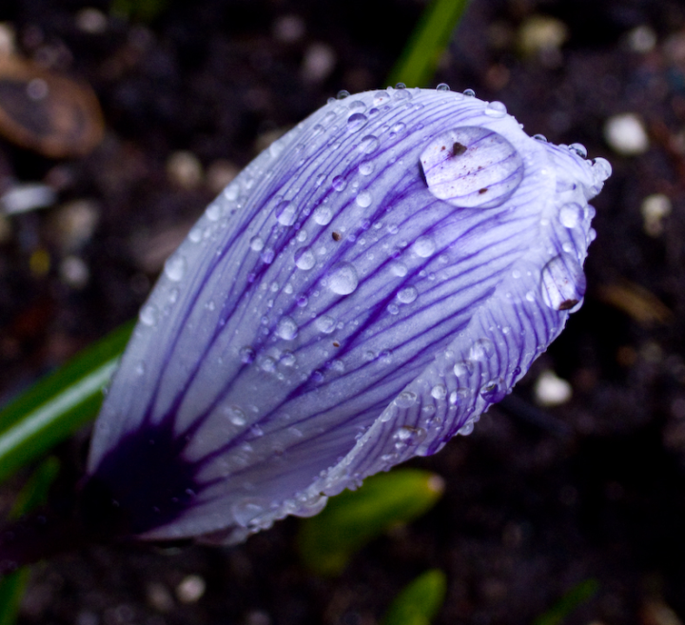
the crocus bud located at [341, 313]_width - 2.2 cm
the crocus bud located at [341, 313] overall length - 4.0 cm
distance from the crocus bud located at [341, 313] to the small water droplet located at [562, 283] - 1.4 cm
